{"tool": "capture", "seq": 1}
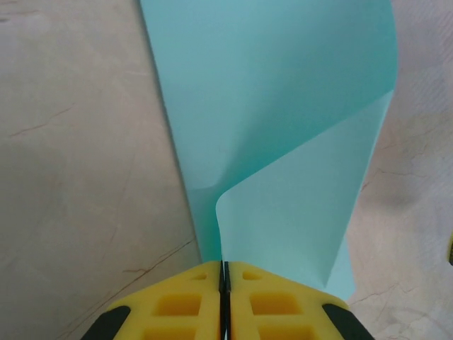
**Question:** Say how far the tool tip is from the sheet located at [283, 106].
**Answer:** 8.2cm

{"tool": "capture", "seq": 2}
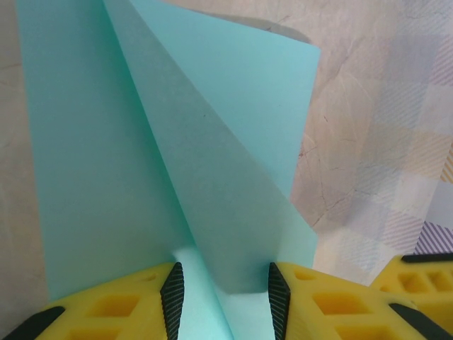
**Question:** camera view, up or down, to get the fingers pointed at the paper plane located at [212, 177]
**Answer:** up

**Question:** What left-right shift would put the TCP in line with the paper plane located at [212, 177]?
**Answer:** left by 0.4cm

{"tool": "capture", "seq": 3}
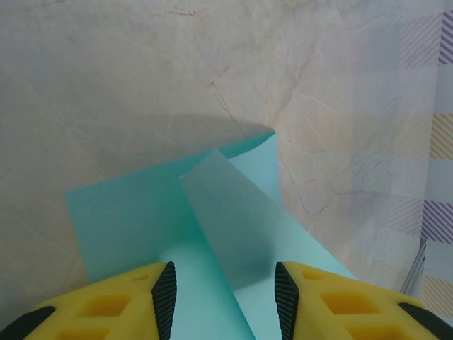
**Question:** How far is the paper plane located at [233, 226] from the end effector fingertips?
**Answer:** 2.0cm

